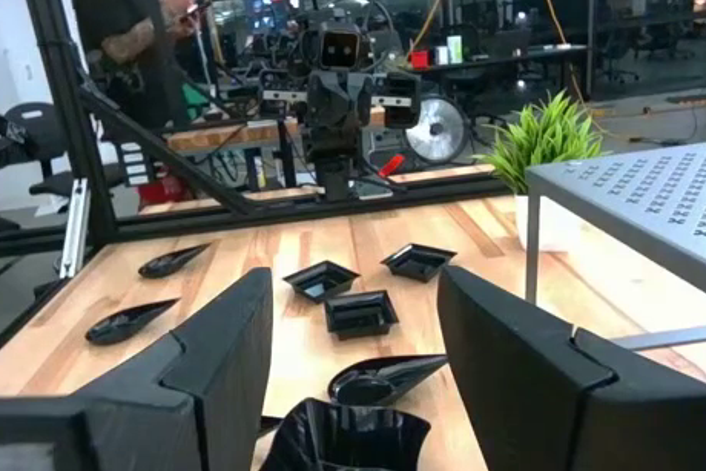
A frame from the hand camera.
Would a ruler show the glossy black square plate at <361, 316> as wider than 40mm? Yes
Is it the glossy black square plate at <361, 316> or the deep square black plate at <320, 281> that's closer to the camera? The glossy black square plate
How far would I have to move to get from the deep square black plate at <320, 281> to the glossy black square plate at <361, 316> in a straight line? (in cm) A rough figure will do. 9cm
